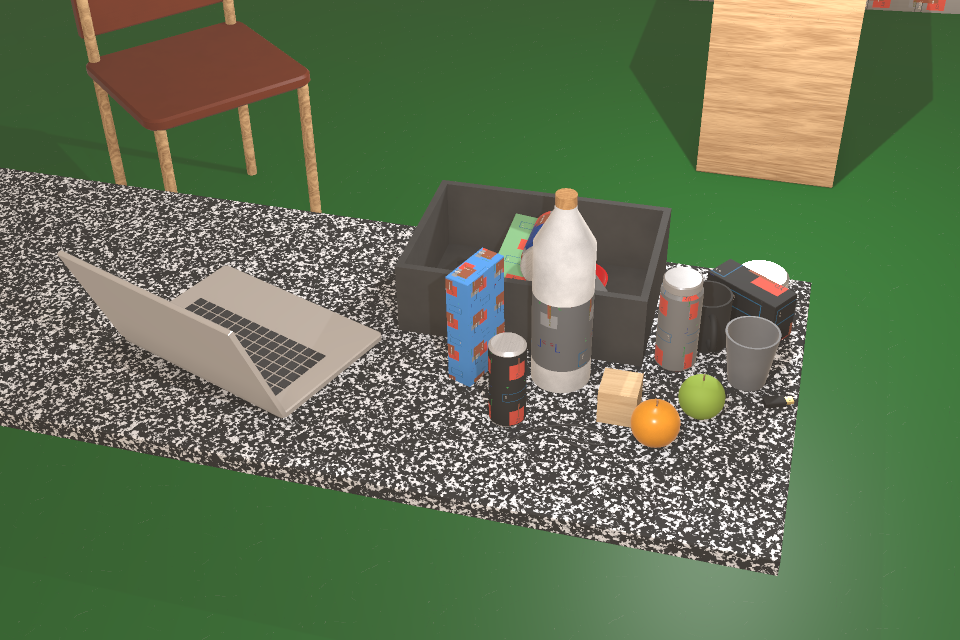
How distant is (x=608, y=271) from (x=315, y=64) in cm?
236.2

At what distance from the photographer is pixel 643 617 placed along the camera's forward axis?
228.5cm

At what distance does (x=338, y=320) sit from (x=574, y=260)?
1.461 ft

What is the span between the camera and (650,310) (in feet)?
6.113

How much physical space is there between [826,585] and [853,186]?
1.493m

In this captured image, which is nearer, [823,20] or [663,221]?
[663,221]

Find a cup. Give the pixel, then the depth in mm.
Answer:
[750, 351], 1751 mm

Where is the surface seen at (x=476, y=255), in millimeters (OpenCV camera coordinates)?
(-5, -92, 1772)

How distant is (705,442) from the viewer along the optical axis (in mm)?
1724

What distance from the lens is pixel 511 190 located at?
6.675ft

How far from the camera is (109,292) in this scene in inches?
69.40

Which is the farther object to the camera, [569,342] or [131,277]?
[131,277]

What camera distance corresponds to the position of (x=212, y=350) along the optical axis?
5.578 feet

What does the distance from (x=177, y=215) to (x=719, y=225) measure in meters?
1.629

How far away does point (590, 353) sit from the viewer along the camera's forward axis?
1804 mm

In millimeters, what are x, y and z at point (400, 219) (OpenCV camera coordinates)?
(-216, -273, 3378)

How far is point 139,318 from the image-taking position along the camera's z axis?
1783 millimetres

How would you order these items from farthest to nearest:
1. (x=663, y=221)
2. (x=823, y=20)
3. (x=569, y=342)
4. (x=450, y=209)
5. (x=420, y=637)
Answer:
(x=823, y=20) > (x=420, y=637) > (x=450, y=209) > (x=663, y=221) > (x=569, y=342)
